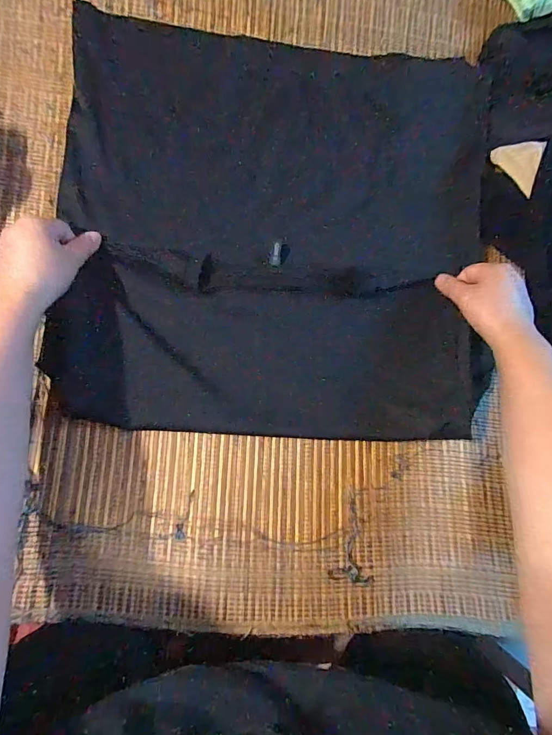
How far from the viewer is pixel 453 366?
1.409 feet

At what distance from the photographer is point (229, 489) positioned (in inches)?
15.26

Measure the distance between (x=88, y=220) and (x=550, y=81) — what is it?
561 mm

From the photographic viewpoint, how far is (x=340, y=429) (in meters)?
0.41

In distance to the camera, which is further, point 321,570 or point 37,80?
point 37,80

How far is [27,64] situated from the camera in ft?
1.37

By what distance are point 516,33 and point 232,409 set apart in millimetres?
573

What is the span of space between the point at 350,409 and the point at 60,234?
13.68 inches

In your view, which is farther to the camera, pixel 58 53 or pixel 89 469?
pixel 58 53

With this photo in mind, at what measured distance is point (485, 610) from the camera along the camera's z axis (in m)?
0.38

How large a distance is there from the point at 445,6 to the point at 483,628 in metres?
0.70

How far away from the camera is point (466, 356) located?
1.409ft

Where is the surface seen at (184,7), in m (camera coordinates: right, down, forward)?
(-0.102, -0.401, 0.436)

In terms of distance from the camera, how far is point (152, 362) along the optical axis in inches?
15.82

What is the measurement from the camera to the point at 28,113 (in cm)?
41.5

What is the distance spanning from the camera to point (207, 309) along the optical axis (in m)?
0.41

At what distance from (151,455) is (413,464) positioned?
27.7 cm

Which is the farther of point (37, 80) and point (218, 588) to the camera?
point (37, 80)

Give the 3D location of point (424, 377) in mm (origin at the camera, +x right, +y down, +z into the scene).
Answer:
(165, 12, 429)

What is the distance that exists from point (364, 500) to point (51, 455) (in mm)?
319

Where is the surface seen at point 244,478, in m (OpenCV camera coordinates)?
(-0.033, 0.116, 0.393)
